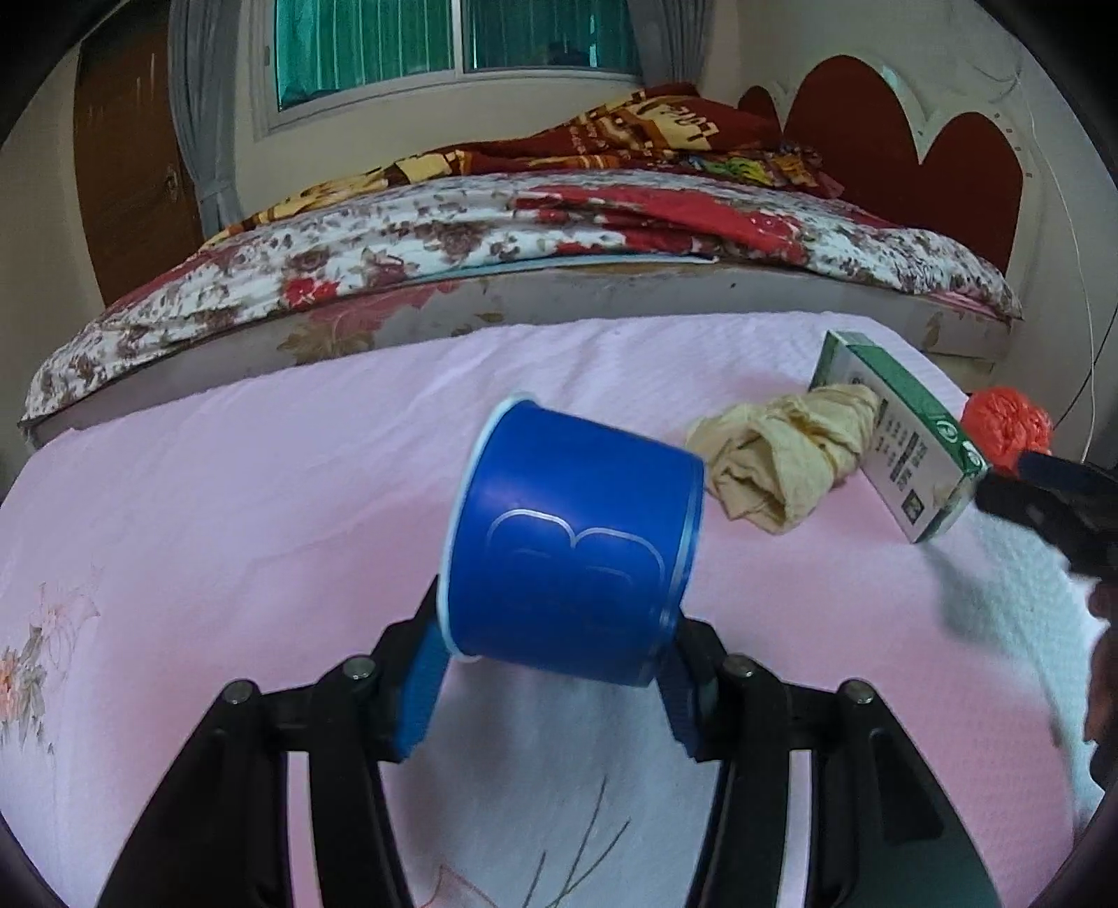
open gripper how much for the blue cup at (568, 553) (m)? Return JSON.
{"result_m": 0.054}

nearer the camera? the blue cup at (568, 553) or the pink table cover at (250, 528)
Return JSON.
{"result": "blue cup"}

Depth of the yellow cloth at (778, 455) from the viewer (m)? Return JSON.
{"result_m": 0.161}

